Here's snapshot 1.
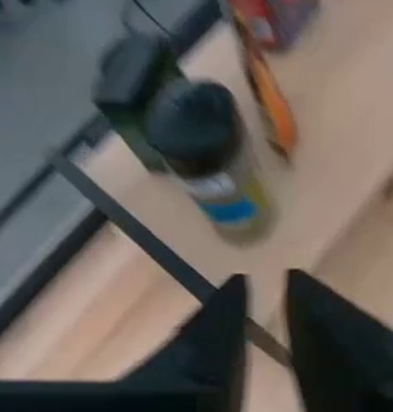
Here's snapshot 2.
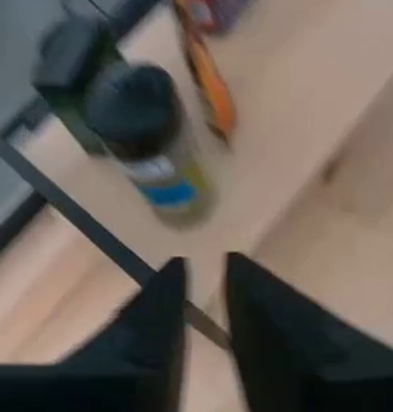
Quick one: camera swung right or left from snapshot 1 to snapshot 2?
right
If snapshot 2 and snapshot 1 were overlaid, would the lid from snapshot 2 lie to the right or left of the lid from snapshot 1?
left
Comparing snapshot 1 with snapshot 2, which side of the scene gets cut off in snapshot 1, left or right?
right
